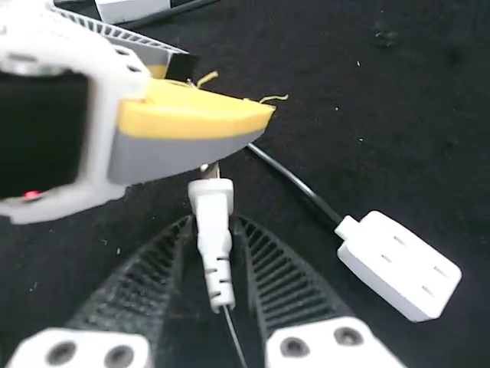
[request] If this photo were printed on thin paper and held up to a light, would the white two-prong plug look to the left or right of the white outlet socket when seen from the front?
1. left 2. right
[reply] 1
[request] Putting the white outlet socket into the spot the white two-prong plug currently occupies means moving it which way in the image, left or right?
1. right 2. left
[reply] 2
